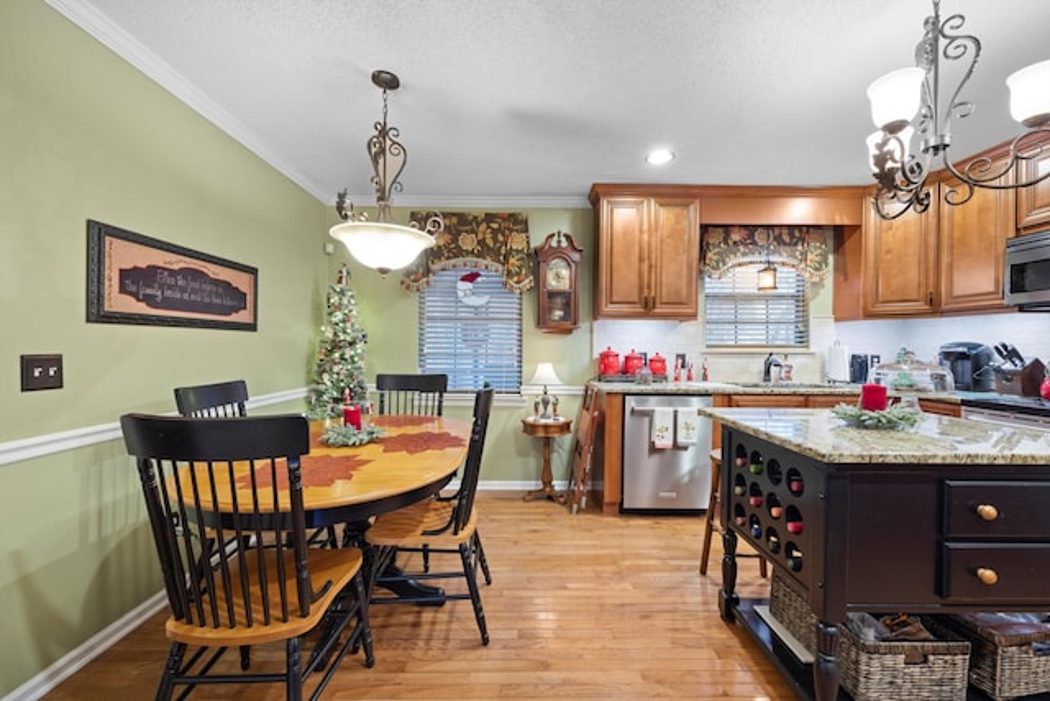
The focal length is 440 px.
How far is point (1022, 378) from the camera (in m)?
2.88
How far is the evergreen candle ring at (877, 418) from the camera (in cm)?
165.9
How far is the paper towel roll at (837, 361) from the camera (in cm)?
381.2
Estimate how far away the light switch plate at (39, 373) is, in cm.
160.3
